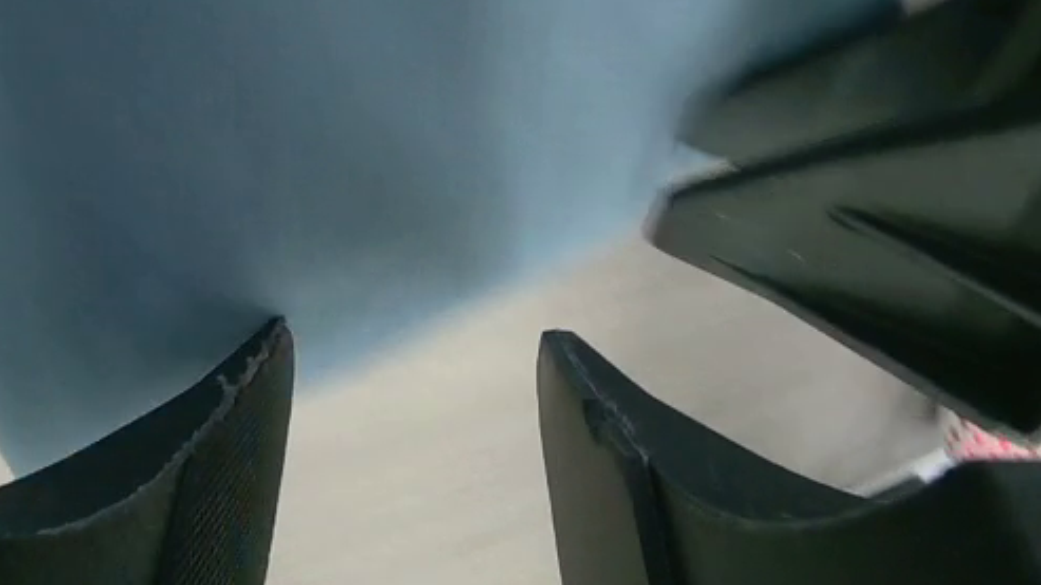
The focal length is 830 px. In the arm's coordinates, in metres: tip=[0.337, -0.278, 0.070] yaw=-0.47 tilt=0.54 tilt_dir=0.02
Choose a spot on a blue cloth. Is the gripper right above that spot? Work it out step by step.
Blue cloth: at (176, 34)
Spot straight below the gripper: (338, 226)
Error right in the picture ≈ -0.026 m
Error up in the picture ≈ 0.047 m
Picture right, in the arm's axes = (cos(yaw), sin(yaw)) = (cos(-0.47), sin(-0.47)) = (0.892, -0.453)
Picture up, in the arm's axes = (-sin(yaw), cos(yaw)) = (0.453, 0.892)
Move = error right × picture right + error up × picture up = -0.026 × (0.892, -0.453) + 0.047 × (0.453, 0.892) = (-0.002, 0.054) m
Goal = tip + move = (0.337, -0.278) + (-0.002, 0.054) = (0.335, -0.224) m
Distance to move = √((-0.002)² + 0.054²) = 0.054 m
Lined up (within 0.02 m)? 0.054 ≥ 0.02, so no
